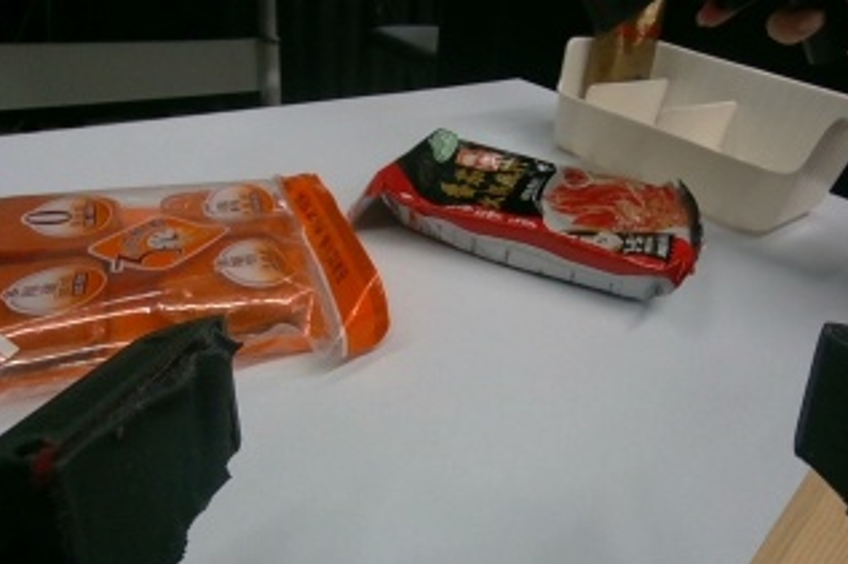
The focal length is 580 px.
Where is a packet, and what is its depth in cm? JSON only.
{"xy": [597, 231], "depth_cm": 34.3}
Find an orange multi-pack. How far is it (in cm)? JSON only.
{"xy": [44, 276], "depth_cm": 23.8}
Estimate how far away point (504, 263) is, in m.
0.345
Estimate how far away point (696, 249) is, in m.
0.325
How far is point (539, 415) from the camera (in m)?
0.247
